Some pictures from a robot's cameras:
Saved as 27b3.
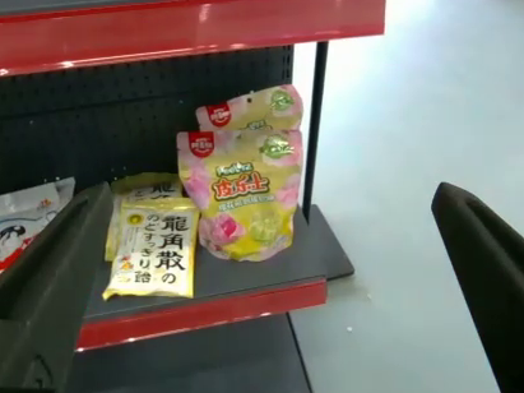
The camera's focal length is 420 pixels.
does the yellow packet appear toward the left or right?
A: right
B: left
B: left
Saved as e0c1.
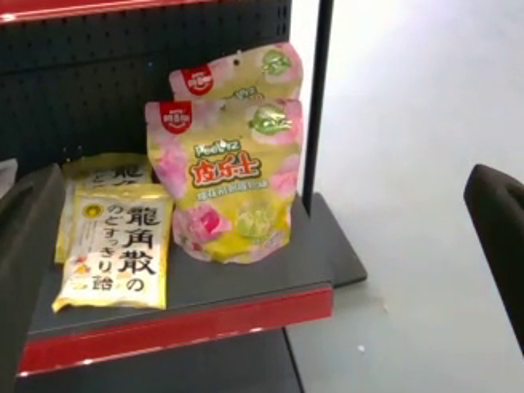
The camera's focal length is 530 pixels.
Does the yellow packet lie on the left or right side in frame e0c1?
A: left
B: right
A: left
